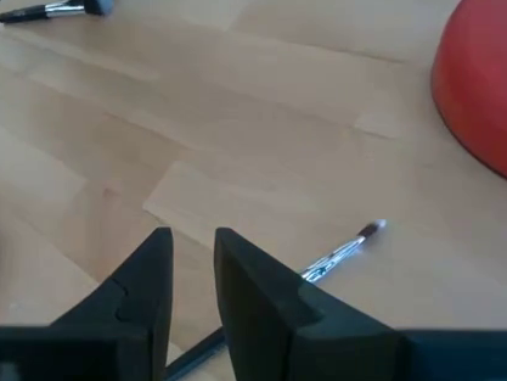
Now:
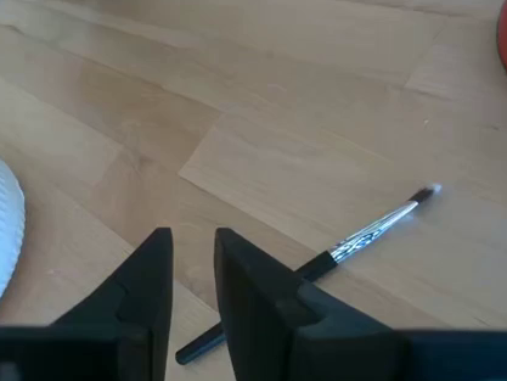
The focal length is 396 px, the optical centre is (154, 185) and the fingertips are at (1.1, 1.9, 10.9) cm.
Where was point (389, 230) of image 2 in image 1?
[340, 263]
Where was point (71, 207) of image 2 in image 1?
[34, 240]
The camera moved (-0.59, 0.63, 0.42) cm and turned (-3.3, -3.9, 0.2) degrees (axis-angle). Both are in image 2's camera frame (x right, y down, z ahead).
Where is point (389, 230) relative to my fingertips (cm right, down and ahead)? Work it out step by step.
Same point in image 1: (340, 263)
Lens distortion: small, but there's too little parallax to triangulate reliably
Depth ~ 17.7 cm
Right of the camera = (x - centre x) * depth / focal length = (389 - 154) * 17.7 / 396 = 10.5 cm
Down from the camera = (y - centre y) * depth / focal length = (230 - 185) * 17.7 / 396 = 2.0 cm
Offset = (right, down, depth) - fingertips = (10.5, 2.0, 17.7) - (1.1, 1.9, 10.9) = (9.4, 0.1, 6.8) cm
Would closing now pinch that exact spot? no
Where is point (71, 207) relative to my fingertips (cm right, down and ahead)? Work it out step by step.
Same point in image 1: (34, 240)
Lens distortion: small
With the camera's turn undone = (34, 240) rotated by (3.3, 3.9, -0.2) degrees = (64, 216)
Shift in y = 216 - 207 = 9 px, too small to triangulate
Depth ~ 26.0 cm
Right of the camera = (x - centre x) * depth / focal length = (71 - 154) * 26.0 / 396 = -5.4 cm
Down from the camera = (y - centre y) * depth / focal length = (207 - 185) * 26.0 / 396 = 1.4 cm
Offset = (right, down, depth) - fingertips = (-5.4, 1.4, 26.0) - (1.1, 1.9, 10.9) = (-6.5, -0.5, 15.1) cm
Would closing now pinch that exact spot? no
